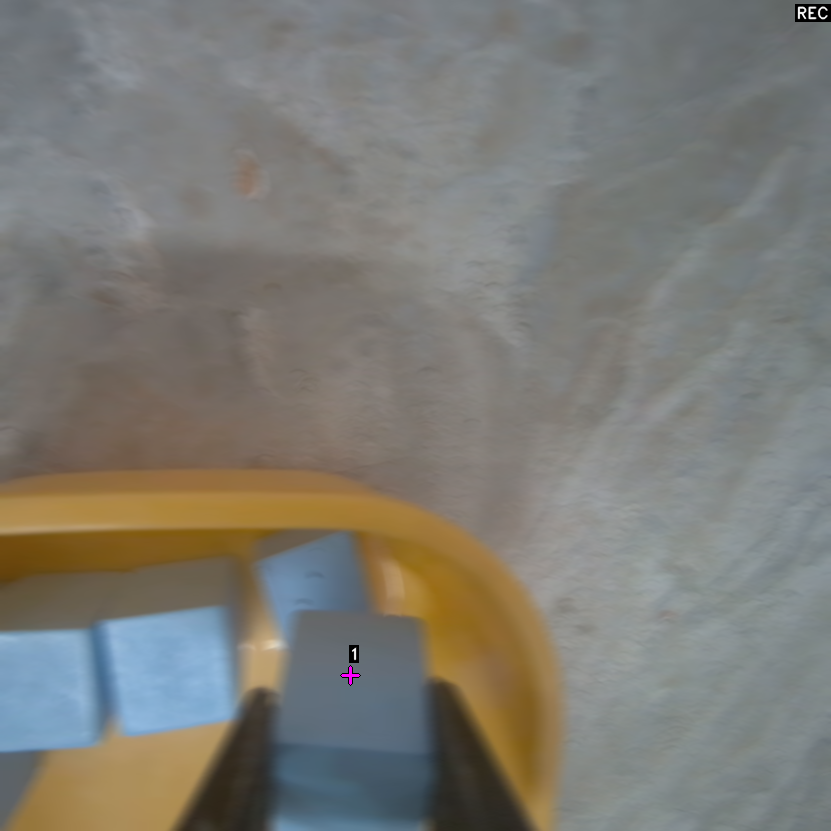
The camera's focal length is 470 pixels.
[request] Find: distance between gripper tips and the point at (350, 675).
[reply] About 12 mm.
